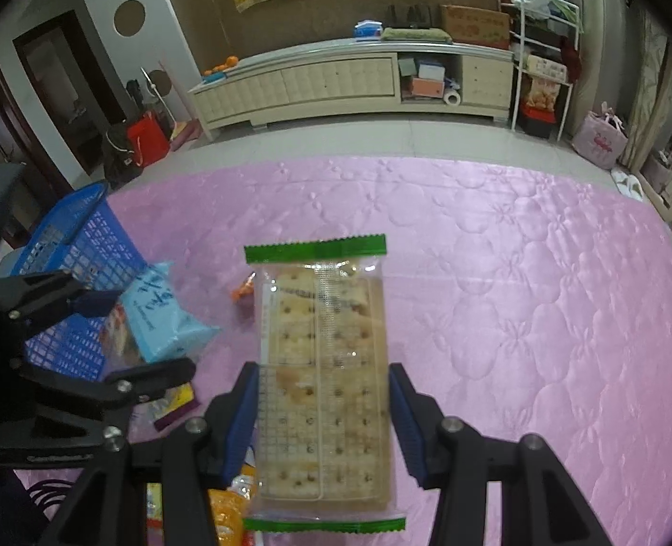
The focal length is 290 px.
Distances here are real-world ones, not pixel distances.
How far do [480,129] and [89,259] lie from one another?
1.535 metres

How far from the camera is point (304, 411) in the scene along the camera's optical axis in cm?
10.0

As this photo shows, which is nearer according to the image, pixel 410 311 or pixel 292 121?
pixel 410 311

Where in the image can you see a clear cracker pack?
[324, 375]

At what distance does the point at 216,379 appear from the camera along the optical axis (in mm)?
219

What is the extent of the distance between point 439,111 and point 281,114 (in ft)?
2.714

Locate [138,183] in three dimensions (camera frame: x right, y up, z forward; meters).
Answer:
(-1.242, 0.598, 1.482)

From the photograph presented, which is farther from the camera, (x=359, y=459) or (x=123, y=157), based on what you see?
(x=123, y=157)

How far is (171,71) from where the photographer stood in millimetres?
1396

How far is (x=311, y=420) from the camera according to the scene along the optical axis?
3.87 inches

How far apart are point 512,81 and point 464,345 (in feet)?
4.982

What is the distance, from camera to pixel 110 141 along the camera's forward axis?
4.290 ft

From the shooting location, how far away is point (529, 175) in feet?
1.025

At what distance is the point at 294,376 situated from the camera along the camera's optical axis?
10.6 cm

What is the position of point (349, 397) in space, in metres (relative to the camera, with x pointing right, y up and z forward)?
(0.005, -0.047, 0.103)

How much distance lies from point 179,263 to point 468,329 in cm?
31.4

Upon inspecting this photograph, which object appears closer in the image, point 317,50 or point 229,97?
point 317,50

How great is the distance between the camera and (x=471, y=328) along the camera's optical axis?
0.212 meters
